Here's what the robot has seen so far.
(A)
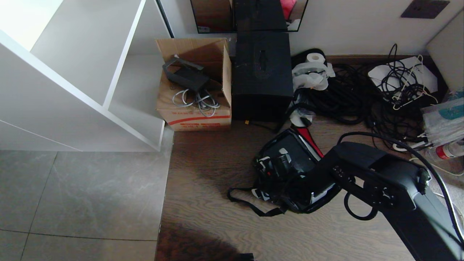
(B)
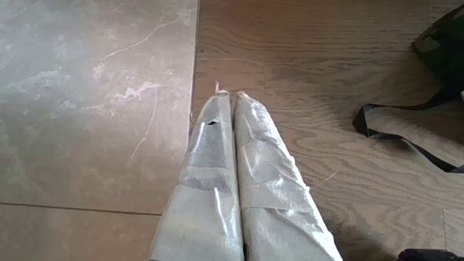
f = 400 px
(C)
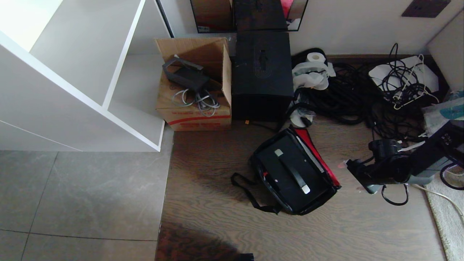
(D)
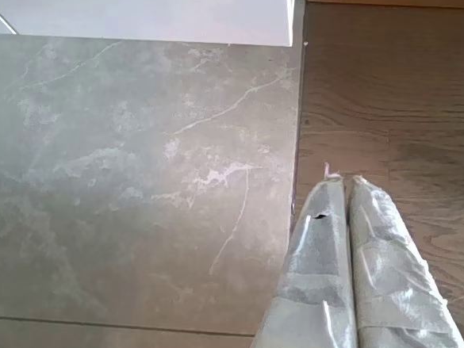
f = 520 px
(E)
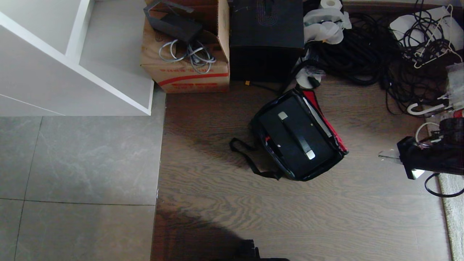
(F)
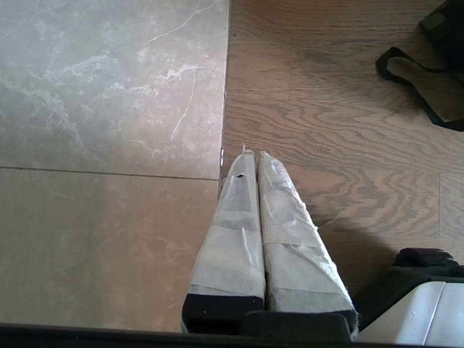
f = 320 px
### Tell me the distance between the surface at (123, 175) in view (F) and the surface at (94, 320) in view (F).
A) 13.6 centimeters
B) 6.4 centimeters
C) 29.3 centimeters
C) 29.3 centimeters

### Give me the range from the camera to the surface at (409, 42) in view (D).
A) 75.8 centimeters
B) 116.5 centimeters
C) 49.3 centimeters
A) 75.8 centimeters

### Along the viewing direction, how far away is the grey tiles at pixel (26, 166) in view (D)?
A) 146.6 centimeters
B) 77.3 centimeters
B) 77.3 centimeters

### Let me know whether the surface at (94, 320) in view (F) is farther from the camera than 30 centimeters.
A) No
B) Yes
B) Yes

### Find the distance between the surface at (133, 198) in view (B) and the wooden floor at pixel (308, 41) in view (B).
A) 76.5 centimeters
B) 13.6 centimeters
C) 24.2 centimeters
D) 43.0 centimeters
D) 43.0 centimeters

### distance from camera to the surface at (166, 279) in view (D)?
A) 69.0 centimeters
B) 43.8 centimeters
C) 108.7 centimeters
A) 69.0 centimeters

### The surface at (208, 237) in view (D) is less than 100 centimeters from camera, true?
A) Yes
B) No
A) Yes

